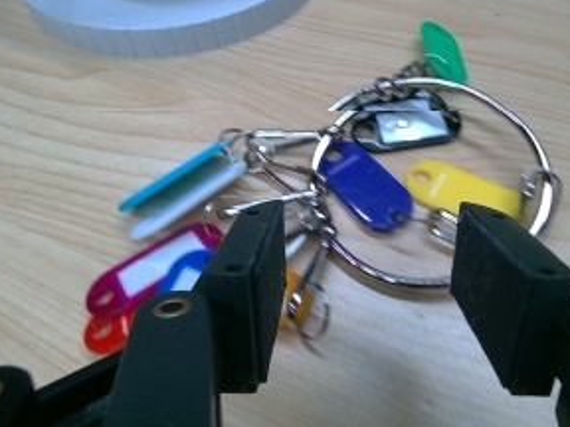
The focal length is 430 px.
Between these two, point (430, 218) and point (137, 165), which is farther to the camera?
point (137, 165)

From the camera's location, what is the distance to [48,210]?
17.7cm

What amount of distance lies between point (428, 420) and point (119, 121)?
6.78 inches

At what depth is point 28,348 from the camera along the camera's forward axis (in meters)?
0.147

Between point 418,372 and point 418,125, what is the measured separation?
0.101 meters

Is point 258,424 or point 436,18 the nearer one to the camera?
point 258,424

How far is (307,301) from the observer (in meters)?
0.139

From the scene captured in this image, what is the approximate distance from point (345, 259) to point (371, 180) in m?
0.035

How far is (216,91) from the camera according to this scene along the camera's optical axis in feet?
0.676

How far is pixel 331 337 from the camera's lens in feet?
0.449

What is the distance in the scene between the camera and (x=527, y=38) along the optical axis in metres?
0.210

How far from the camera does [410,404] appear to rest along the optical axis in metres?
0.123

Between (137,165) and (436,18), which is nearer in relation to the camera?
(137,165)

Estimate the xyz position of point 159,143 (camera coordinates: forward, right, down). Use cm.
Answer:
(19.1, -5.3, -3.0)

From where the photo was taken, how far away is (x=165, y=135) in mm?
193

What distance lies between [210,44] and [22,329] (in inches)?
5.83

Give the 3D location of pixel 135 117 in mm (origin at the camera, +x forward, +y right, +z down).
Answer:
(201, -66, -43)
